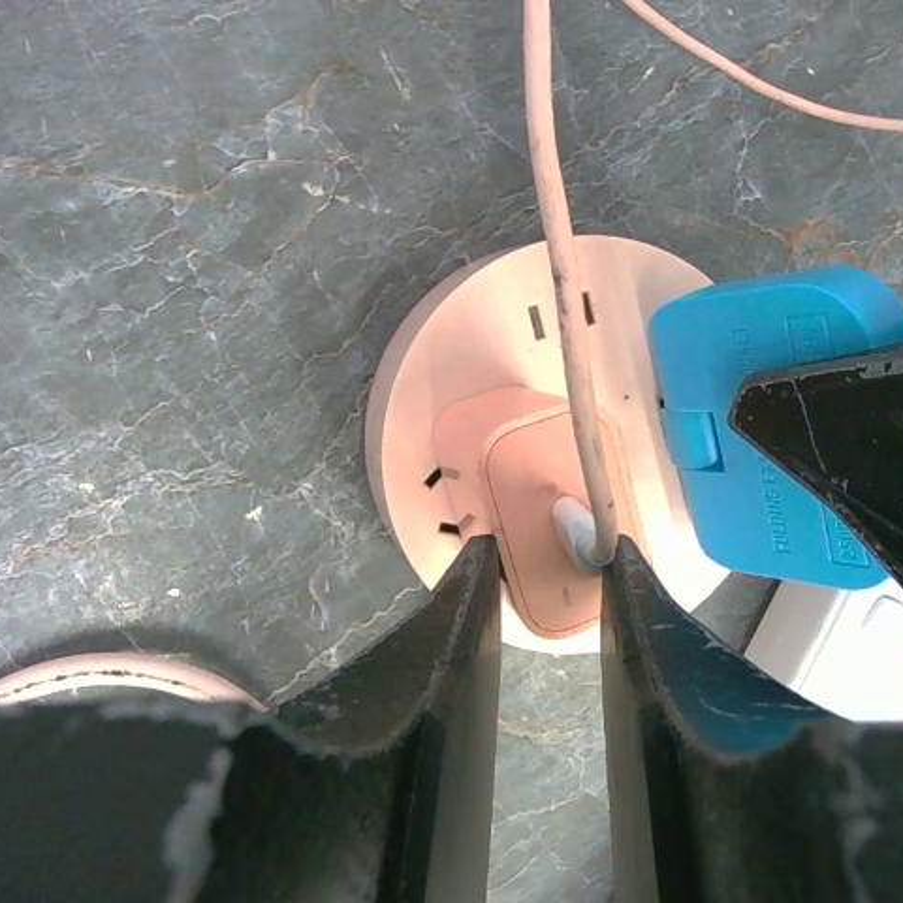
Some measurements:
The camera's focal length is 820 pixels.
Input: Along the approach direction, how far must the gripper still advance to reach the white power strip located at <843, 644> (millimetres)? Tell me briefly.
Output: Roughly 21 mm.
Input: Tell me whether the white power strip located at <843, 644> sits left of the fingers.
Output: nope
